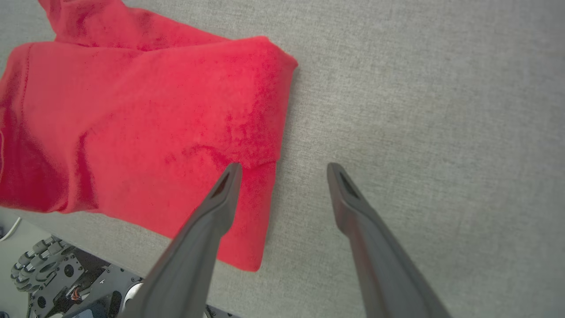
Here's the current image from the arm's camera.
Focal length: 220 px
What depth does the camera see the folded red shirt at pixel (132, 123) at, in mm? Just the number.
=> 137
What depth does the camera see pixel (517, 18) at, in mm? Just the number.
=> 144
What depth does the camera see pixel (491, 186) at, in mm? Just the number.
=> 142
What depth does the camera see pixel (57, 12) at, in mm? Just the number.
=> 147
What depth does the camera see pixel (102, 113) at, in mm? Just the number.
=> 140
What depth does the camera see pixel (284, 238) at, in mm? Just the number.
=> 162
